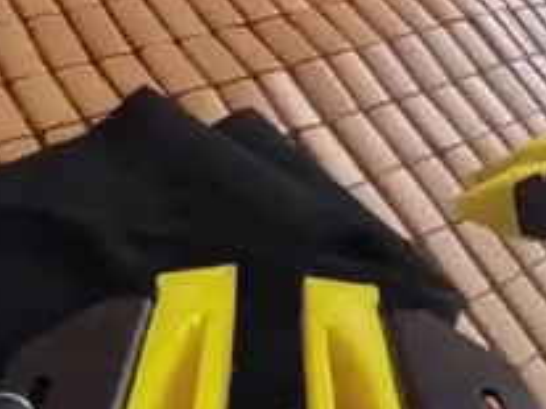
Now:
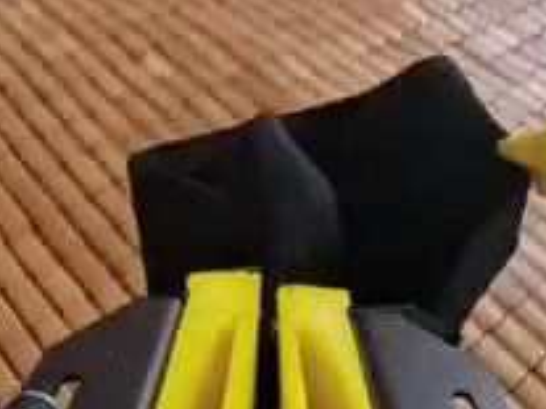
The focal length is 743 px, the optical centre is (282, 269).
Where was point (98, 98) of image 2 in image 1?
out of view
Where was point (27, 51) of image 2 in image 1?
out of view
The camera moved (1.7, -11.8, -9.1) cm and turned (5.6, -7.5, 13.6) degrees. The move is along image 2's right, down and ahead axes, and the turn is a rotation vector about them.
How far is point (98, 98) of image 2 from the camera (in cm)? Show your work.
Match in image 1: out of view, so can't triangulate
Estimated depth ≈ 61.3 cm
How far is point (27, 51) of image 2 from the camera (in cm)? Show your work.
Match in image 1: out of view, so can't triangulate
Estimated depth ≈ 64.6 cm
